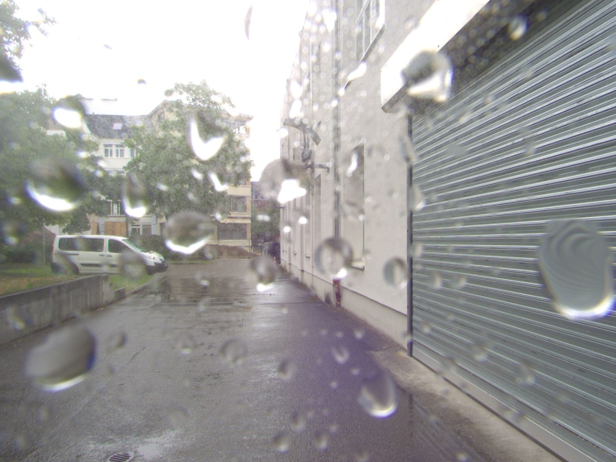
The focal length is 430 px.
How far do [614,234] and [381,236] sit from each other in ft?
14.6

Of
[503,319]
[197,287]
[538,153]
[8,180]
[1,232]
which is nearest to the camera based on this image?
[538,153]

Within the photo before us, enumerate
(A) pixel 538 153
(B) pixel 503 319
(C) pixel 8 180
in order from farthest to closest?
(C) pixel 8 180 → (B) pixel 503 319 → (A) pixel 538 153

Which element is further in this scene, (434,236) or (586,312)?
(434,236)

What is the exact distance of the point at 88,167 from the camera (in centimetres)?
1008

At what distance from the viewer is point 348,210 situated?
32.2 feet

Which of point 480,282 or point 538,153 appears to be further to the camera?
point 480,282

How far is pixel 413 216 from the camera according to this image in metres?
5.69

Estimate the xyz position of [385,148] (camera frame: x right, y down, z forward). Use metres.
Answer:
(1.23, -1.24, 6.88)

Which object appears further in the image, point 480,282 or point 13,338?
point 13,338

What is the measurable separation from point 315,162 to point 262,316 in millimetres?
5516

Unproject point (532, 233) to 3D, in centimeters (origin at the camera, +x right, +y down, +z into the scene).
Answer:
(175, 2, 340)

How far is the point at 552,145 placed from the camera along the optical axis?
320 cm

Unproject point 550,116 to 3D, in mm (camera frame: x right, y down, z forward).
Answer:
(1740, -783, 3154)

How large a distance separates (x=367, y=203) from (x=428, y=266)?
4.36m

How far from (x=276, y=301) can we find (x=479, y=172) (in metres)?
8.05

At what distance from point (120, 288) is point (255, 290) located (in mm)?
4220

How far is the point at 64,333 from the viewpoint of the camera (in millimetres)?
7340

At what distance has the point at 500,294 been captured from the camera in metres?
3.75

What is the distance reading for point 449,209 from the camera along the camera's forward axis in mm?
4730

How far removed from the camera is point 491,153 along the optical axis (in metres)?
3.93

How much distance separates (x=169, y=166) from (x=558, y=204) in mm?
42006

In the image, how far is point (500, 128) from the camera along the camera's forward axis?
3.82m
